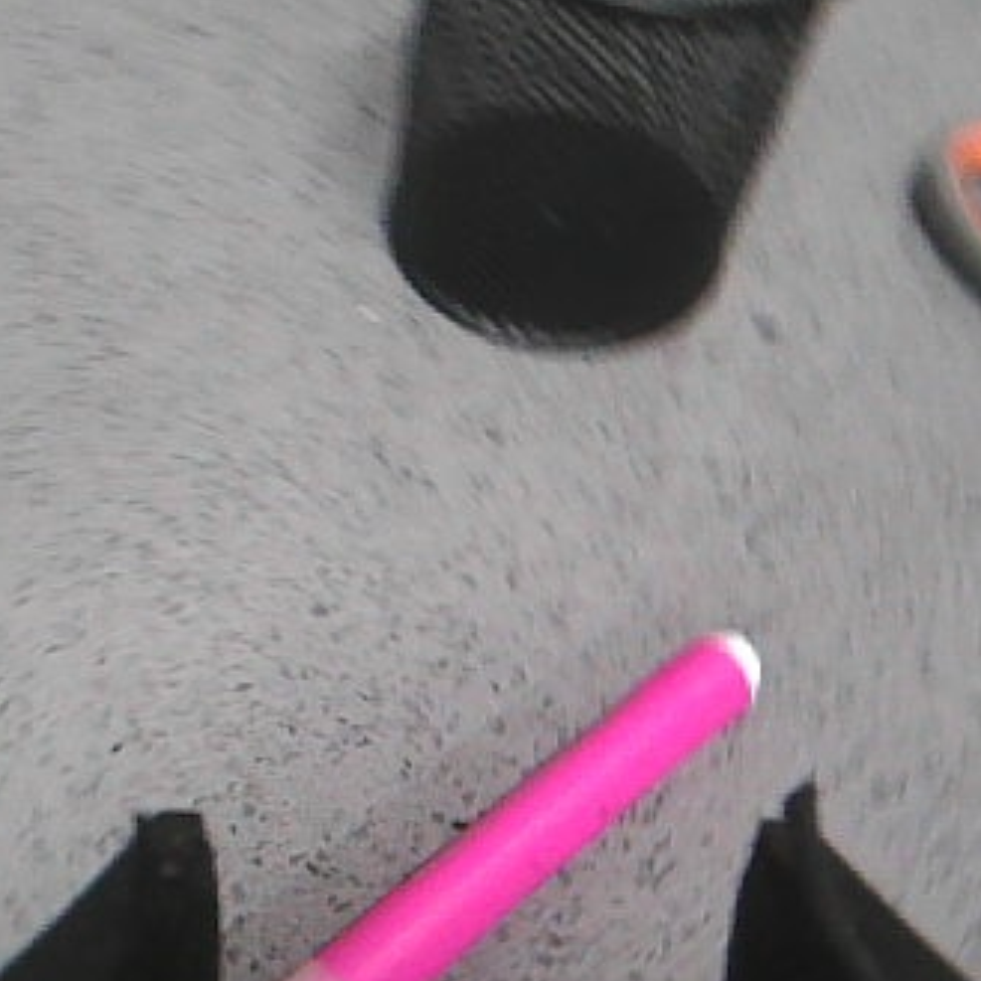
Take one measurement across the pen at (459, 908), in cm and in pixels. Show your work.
Actual size ~ 1.6 cm
Endpoints: (421, 865), (484, 936)
Size in pixels = sqrt((484 - 421)**2 + (936 - 865)**2) = 95 px
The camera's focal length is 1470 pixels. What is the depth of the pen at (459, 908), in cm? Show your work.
Depth = focal length * actual size / size in pixels = 1470 * 1.6 / 95 = 24.8 cm
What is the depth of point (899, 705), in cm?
28.5
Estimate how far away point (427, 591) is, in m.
0.29
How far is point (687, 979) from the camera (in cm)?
25.2
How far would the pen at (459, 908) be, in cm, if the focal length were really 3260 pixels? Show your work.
Depth = focal length * actual size / size in pixels = 3260 * 1.6 / 95 = 54.9 cm
